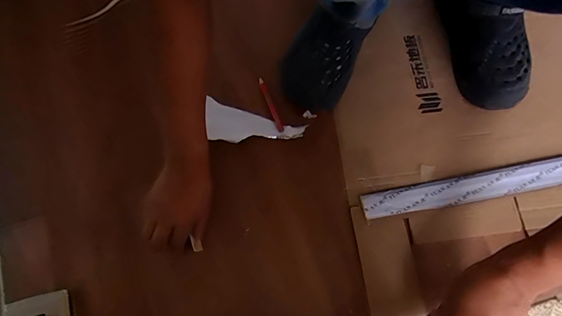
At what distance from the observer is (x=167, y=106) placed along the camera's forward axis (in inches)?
25.04

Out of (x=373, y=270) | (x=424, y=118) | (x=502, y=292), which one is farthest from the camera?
(x=424, y=118)

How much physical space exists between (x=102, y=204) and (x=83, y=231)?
0.187 ft

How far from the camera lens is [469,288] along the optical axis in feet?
1.34

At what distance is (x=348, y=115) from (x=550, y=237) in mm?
330

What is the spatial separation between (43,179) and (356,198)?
52.7cm

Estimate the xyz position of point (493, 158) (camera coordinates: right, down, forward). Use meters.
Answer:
(0.364, 0.000, 0.573)

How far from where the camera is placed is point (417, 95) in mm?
603

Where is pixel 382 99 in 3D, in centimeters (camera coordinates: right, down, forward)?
(18.3, -10.4, 60.1)

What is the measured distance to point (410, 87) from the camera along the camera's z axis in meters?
0.61

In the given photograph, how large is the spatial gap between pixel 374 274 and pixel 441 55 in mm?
411

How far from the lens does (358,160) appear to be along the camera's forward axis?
575 mm

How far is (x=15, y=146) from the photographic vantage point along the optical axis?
1.711 ft

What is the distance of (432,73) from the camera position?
61.0cm

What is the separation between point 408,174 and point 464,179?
0.09 metres

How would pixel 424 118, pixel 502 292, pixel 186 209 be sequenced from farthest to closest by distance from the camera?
1. pixel 424 118
2. pixel 186 209
3. pixel 502 292

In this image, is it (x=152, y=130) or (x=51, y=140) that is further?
(x=152, y=130)

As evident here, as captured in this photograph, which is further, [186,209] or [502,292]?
[186,209]

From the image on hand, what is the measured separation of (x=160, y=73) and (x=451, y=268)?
591 mm

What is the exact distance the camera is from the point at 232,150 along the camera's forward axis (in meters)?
0.58

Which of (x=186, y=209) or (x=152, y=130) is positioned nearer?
(x=186, y=209)

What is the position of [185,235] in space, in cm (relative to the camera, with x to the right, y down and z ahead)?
(-14.2, 11.5, 49.6)

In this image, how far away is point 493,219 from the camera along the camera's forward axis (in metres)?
0.54
